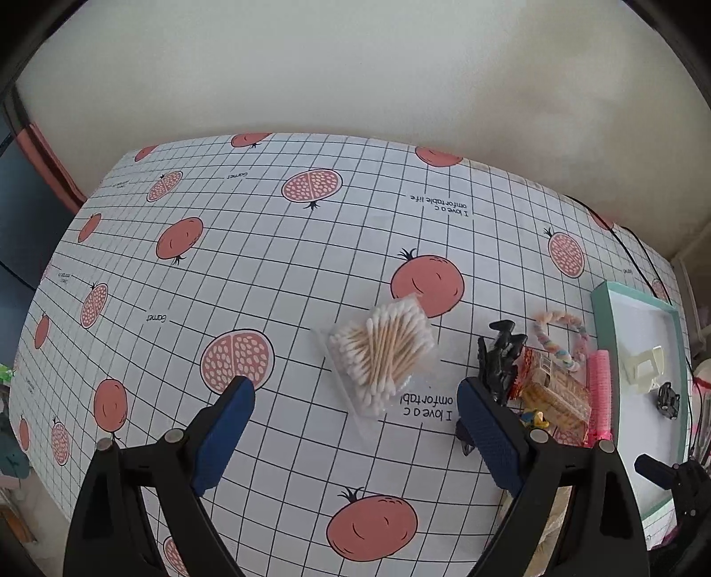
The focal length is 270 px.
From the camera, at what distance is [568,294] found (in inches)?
9.33

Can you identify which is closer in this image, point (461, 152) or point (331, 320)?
point (331, 320)

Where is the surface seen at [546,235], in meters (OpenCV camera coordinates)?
(0.238, -0.088, 0.270)

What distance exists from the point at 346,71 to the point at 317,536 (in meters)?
0.557

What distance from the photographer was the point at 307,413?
20.1 cm

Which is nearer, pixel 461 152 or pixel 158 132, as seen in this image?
pixel 461 152

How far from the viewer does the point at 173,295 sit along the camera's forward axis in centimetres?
24.6

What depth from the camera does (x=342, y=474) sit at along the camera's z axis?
0.181 meters

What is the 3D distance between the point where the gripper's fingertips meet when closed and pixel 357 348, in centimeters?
6.6

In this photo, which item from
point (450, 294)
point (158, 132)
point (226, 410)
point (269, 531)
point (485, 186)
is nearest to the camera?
point (226, 410)

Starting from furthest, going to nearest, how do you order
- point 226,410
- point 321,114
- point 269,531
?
point 321,114, point 269,531, point 226,410

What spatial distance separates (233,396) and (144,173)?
524 millimetres

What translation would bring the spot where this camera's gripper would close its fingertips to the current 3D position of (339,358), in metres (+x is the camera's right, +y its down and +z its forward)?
(-0.012, 0.008, 0.088)

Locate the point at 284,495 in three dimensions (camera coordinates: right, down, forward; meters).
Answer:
(-0.055, 0.150, 0.172)

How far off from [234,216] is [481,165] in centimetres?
33.3

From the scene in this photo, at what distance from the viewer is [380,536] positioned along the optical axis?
157mm

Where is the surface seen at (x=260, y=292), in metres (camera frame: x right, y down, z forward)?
(-0.088, -0.012, 0.245)

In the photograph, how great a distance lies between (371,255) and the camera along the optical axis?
0.258 metres

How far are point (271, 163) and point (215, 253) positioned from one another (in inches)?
6.09

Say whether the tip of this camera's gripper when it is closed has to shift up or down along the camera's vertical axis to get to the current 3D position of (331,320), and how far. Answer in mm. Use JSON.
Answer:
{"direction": "up", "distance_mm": 22}

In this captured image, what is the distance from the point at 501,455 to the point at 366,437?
0.460 ft

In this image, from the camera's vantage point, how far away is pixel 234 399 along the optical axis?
3.51 inches

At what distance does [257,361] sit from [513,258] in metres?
0.274

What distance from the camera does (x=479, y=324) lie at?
22.7 cm

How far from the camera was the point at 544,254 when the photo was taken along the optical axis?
0.258m

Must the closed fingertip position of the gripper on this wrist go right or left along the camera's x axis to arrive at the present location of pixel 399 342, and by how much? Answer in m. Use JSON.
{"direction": "right", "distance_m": 0.033}
